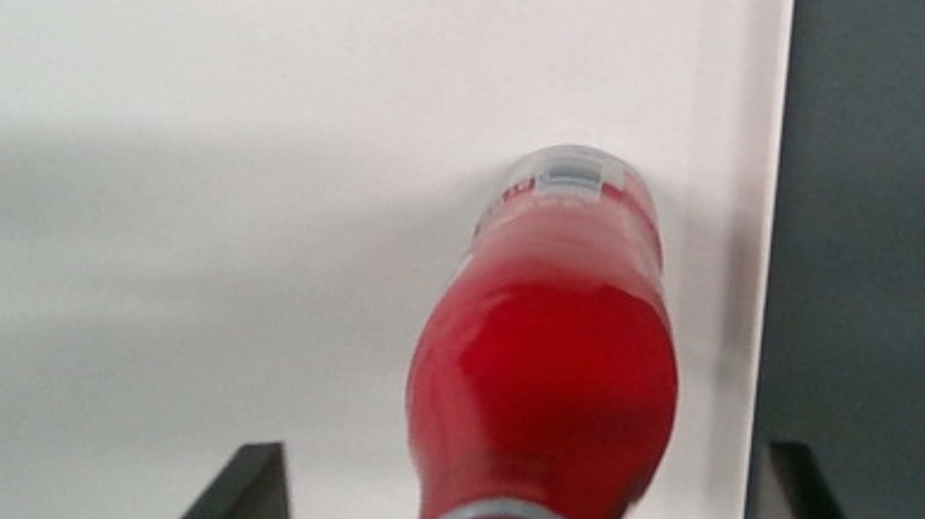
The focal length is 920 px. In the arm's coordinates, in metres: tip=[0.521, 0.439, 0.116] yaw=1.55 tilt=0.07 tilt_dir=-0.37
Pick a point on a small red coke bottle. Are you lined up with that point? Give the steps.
Small red coke bottle: pixel (540, 372)
Where the gripper would land: (552, 244)
Error right in the image ≈ 0.006 m
Error up in the image ≈ 0.025 m (as if seen from straight overhead; perspective puts the point's pixel below the landing spot)
Image right, in the arm's axes = (cos(yaw), sin(yaw)) = (cos(1.55), sin(1.55)) = (0.021, 1.000)
Image up, in the arm's axes = (-sin(yaw), cos(yaw)) = (-1.000, 0.021)
Move = error right * image right + error up * image up = 0.006 * (0.021, 1.000) + 0.025 * (-1.000, 0.021) = (-0.025, 0.007) m
New position = tip + move = (0.521, 0.439) + (-0.025, 0.007) = (0.496, 0.446) m
Distance to move = sqrt((-0.025)^2 + 0.007^2) = 0.026 m
Lined up (within 0.02 m)? 0.026 >= 0.02, so no
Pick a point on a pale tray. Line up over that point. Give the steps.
Pale tray: pixel (155, 60)
Where the gripper would land: (552, 244)
Error right in the image ≈ -0.119 m
Error up in the image ≈ 0.061 m
Image right, in the arm's axes = (cos(yaw), sin(yaw)) = (cos(1.55), sin(1.55)) = (0.021, 1.000)
Image up, in the arm's axes = (-sin(yaw), cos(yaw)) = (-1.000, 0.021)
Move = error right * image right + error up * image up = -0.119 * (0.021, 1.000) + 0.061 * (-1.000, 0.021) = (-0.063, -0.118) m
New position = tip + move = (0.521, 0.439) + (-0.063, -0.118) = (0.458, 0.321) m
Distance to move = sqrt((-0.063)^2 + (-0.118)^2) = 0.134 m
Lined up before moving (within 0.02 m)? 0.134 >= 0.02, so no
